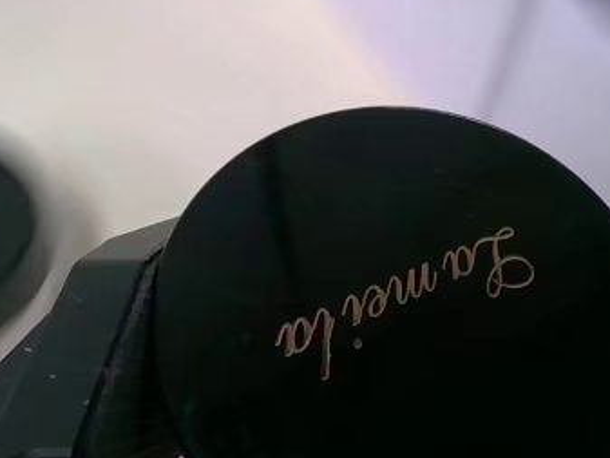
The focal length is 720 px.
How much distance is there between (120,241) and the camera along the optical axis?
0.273 feet

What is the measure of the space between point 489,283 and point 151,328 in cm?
3.5

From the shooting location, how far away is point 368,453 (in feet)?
0.21

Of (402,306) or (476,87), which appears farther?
(476,87)

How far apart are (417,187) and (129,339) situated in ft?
0.11

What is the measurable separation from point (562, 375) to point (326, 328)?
0.075 feet

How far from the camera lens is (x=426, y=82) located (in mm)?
194

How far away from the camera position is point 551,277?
0.07m

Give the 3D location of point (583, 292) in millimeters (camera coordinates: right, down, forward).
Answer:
(28, 6, 72)

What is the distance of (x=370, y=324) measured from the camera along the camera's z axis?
7.0 cm

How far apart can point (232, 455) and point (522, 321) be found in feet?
0.10

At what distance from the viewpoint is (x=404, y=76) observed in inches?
8.05

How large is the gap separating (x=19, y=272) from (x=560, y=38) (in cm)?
11.9

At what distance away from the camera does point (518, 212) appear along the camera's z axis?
76 mm

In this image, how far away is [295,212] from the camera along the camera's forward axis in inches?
2.99

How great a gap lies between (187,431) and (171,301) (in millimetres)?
13

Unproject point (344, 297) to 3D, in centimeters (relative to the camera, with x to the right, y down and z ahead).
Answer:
(0.4, 0.7, 7.1)

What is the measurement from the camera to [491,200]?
0.250 ft

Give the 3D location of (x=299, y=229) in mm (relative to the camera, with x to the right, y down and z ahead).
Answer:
(-1, 0, 75)

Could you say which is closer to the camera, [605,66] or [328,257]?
[328,257]

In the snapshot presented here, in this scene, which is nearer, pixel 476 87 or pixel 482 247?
pixel 482 247
